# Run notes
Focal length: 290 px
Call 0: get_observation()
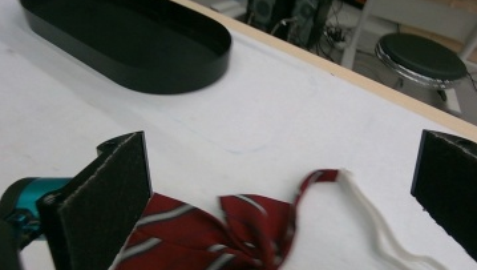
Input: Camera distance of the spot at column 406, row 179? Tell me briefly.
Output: Somewhere near 10.3 in.
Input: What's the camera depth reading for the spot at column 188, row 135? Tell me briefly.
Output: Depth: 10.6 in.
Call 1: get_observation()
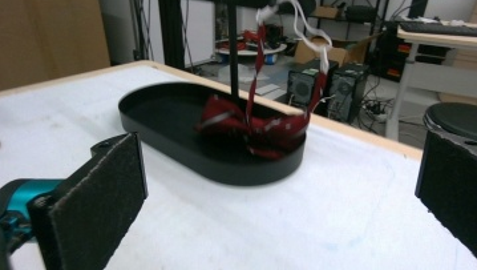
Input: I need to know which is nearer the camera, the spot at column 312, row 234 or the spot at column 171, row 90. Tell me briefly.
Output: It looks like the spot at column 312, row 234 is nearer.
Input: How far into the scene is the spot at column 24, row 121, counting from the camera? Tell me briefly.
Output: About 17.5 in from the camera.
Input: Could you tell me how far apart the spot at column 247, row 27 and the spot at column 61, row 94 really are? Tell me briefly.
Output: Approximately 121.6 in.
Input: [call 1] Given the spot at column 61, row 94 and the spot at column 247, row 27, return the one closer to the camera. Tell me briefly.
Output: The spot at column 61, row 94 is nearer.
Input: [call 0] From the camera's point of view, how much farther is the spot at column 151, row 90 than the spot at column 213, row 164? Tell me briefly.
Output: Roughly 2.1 in.
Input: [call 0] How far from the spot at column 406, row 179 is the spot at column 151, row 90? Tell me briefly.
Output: roughly 10.4 in
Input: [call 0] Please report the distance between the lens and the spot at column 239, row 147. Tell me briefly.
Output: Around 10.5 in.
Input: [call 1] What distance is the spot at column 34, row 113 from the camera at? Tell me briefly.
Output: About 18.4 in.
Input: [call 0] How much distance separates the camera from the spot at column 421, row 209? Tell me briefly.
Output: Its depth is about 9.4 in.
